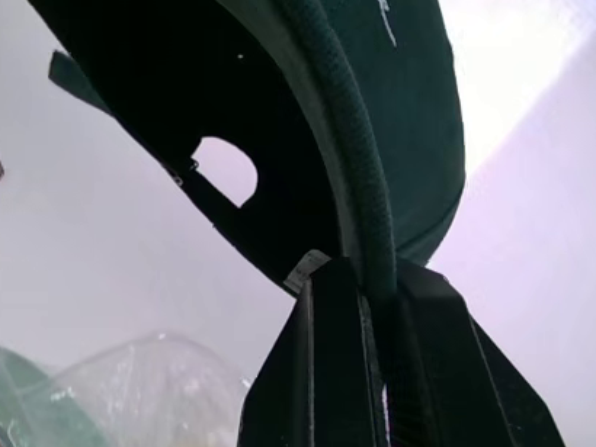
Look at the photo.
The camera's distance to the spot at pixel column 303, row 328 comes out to 7.7 cm.
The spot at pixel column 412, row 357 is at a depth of 7.0 cm.
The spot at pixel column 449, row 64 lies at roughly 15.1 cm from the camera.
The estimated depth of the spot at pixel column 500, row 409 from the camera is 6.4 cm.
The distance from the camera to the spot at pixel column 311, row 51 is 7.7 cm.
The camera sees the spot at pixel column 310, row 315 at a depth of 7.9 cm.
